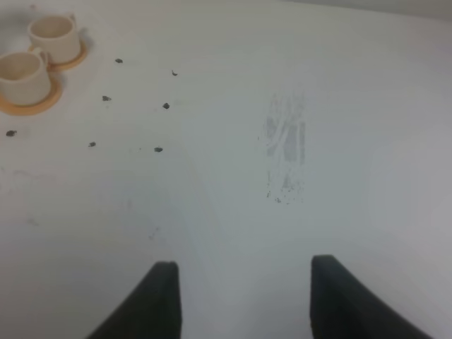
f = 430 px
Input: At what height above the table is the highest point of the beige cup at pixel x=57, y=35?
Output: It reaches 44 mm.
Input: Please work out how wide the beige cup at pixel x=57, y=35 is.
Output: Roughly 53 mm.
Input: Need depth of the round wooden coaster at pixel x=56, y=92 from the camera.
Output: Roughly 494 mm.
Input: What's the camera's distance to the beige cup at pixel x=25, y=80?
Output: Its depth is about 452 mm.
